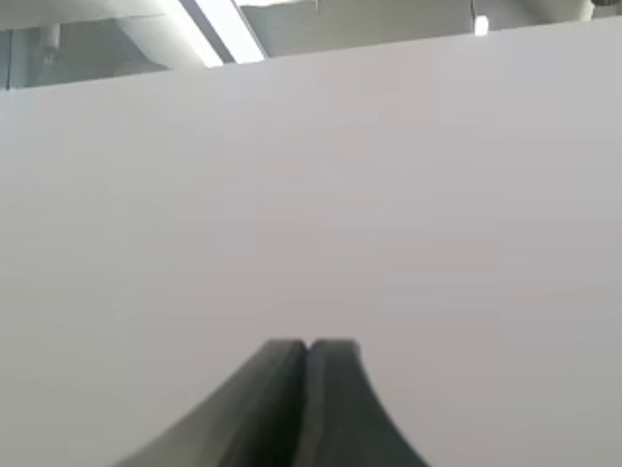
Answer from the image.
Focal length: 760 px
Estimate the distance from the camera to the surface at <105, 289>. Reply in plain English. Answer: Estimated at 54.1 cm.
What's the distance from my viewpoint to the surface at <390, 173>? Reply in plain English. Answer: Approximately 50.7 cm.
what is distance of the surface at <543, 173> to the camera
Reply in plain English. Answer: Close to 48.3 cm.
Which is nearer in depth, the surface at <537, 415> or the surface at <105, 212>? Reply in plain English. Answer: The nearer one is the surface at <537, 415>.
